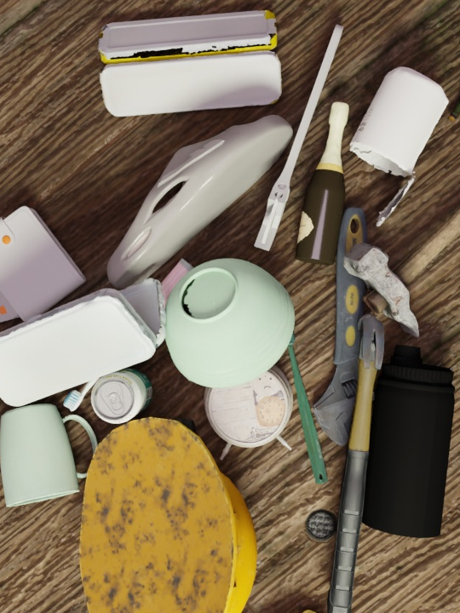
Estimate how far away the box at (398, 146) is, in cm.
87.1
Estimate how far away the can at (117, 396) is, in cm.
87.4
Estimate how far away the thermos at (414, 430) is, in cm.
86.1
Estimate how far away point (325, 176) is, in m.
0.869
